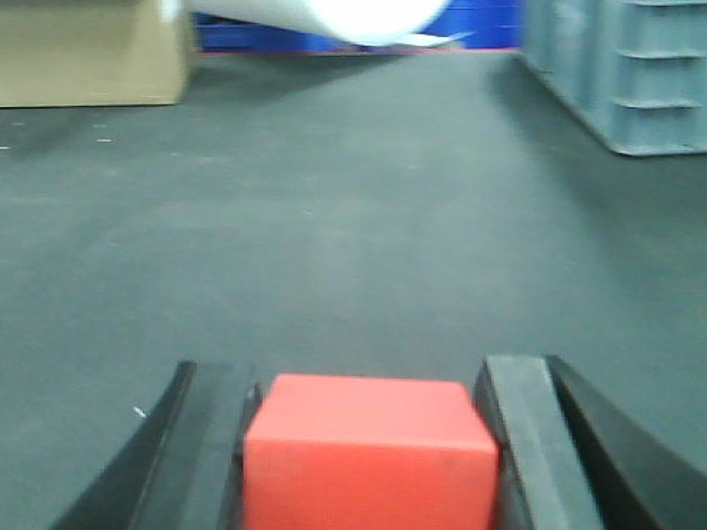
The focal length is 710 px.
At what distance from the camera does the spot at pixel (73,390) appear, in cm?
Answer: 55.4
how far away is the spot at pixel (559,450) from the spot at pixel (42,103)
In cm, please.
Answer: 123.1
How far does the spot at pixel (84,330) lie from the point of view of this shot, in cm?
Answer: 62.4
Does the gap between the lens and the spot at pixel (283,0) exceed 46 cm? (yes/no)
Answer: yes
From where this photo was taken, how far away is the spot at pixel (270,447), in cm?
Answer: 9.1
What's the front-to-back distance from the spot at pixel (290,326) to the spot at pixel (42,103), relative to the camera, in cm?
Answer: 54.4
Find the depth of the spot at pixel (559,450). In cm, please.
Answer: 8.9
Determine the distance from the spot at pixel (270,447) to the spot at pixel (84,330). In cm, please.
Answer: 57.8
